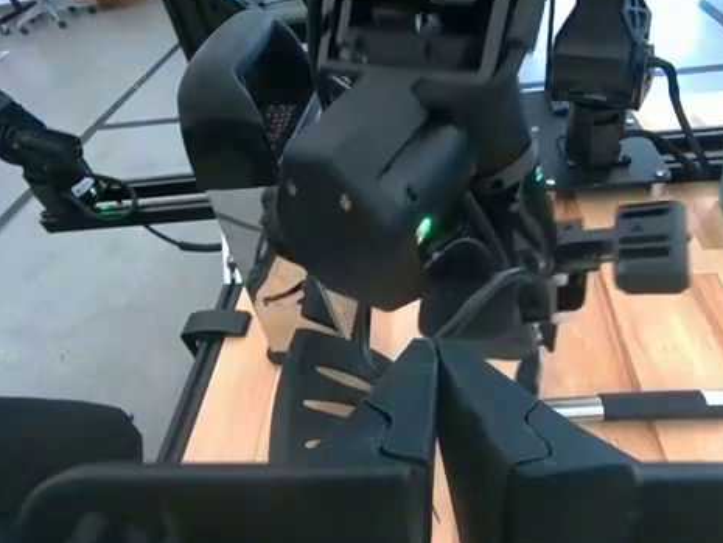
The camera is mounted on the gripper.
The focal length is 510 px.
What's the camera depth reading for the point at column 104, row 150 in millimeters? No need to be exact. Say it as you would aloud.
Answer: two thousand six hundred seventy-four millimetres
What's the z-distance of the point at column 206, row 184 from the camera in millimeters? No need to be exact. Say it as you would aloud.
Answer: three hundred five millimetres
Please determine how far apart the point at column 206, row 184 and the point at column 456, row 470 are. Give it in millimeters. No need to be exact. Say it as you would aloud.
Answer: two hundred sixty-one millimetres
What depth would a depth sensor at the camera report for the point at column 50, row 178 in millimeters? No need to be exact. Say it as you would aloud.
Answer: five hundred eighty millimetres
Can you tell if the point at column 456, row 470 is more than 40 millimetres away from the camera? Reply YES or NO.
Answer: YES
